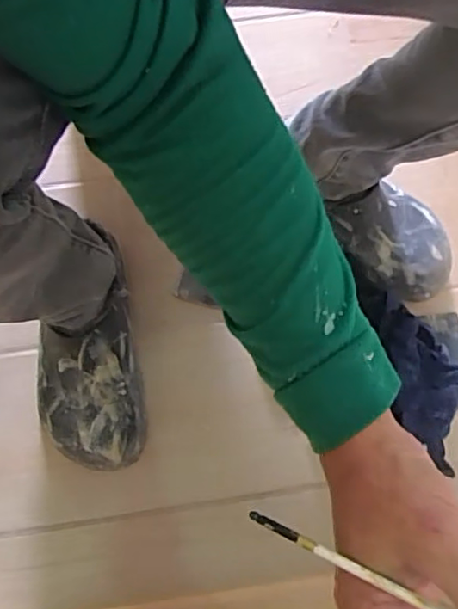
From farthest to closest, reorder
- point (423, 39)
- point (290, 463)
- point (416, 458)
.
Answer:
point (290, 463) → point (423, 39) → point (416, 458)

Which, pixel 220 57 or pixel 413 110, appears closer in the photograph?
pixel 220 57

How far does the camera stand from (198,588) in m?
0.598

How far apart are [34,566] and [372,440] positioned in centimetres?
45.2

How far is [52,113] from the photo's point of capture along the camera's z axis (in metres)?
0.327

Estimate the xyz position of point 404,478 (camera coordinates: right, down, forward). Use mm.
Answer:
(86, 86, 300)

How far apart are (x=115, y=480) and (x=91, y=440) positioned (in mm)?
66

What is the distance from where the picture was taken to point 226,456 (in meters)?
0.667

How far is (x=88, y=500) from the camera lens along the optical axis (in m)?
0.642

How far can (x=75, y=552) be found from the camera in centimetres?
61.9

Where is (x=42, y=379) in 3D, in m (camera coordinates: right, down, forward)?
(-0.201, 0.081, 0.633)

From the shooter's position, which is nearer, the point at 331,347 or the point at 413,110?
the point at 331,347

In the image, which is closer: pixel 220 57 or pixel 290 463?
pixel 220 57

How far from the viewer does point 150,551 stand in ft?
2.024

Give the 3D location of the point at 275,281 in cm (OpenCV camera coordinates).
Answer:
(2.5, -1.2, 33.2)

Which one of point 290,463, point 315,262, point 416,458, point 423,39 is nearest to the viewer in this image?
point 416,458

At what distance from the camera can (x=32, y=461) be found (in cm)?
64.4

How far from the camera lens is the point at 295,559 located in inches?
24.27

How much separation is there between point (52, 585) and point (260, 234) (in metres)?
0.469

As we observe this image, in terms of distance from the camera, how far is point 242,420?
2.244ft

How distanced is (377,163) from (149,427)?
36.9cm

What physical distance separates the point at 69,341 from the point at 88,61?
0.374 metres

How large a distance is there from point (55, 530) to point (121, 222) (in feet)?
1.164
